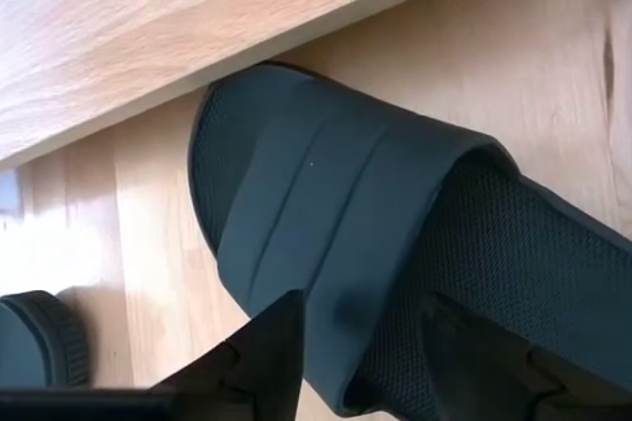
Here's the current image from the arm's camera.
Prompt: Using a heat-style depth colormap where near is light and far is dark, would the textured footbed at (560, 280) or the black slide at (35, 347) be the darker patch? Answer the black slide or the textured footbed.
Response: The black slide

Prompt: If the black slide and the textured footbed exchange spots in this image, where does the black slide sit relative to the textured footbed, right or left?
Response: Right

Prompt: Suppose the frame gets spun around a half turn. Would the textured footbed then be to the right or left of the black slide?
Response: Left

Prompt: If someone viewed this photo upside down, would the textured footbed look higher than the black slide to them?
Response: No

